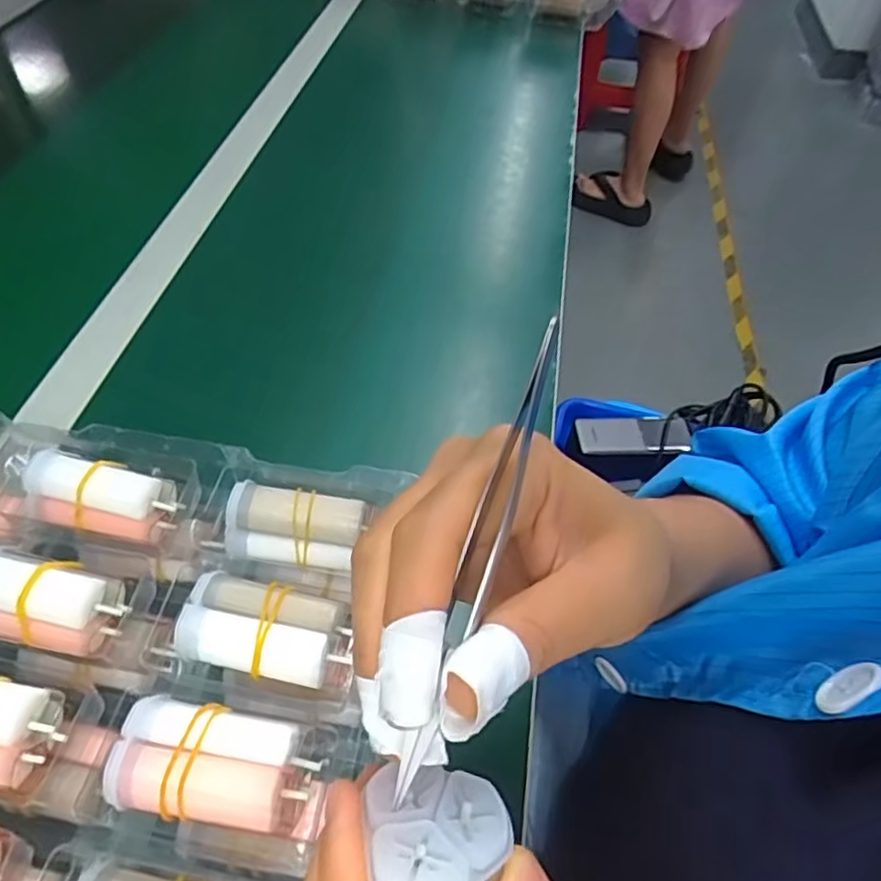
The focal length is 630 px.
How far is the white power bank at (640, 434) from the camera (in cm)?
71.6
